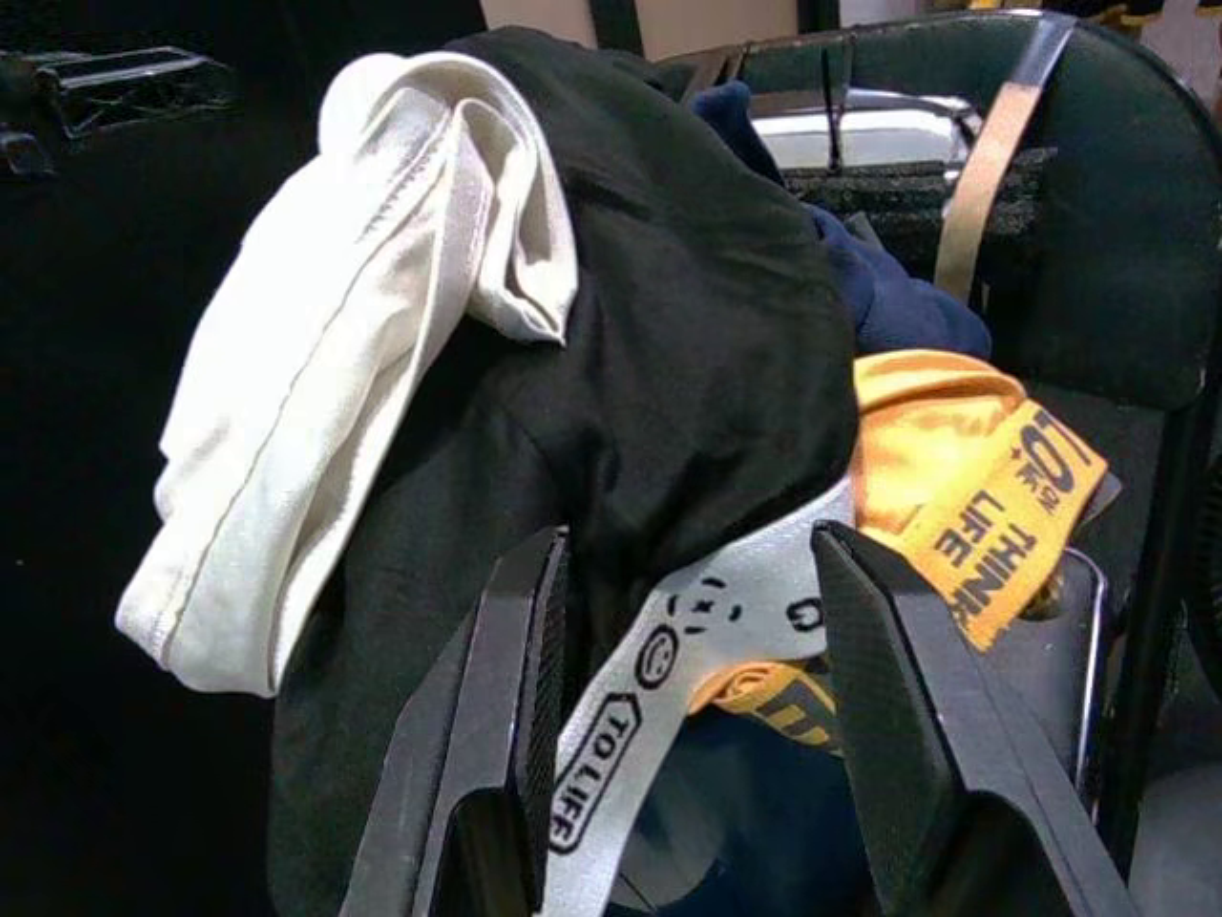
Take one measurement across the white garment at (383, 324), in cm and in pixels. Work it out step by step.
Physical size ≈ 15.7 cm
Edges: (180, 680), (516, 93)
Size in pixels = √((516 − 180)² + (680 − 93)²) = 676 px
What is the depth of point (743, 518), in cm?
17.1
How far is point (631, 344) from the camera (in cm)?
18.3
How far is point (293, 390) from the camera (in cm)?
16.3
